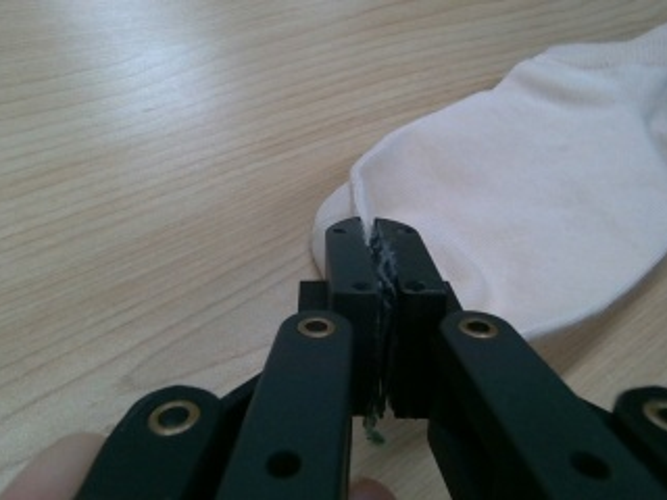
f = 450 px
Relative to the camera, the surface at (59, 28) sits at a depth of 184 millimeters.
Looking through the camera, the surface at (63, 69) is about 169 millimeters away.
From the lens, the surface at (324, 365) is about 65 millimeters away.
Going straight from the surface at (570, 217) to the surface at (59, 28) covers 212 millimeters.
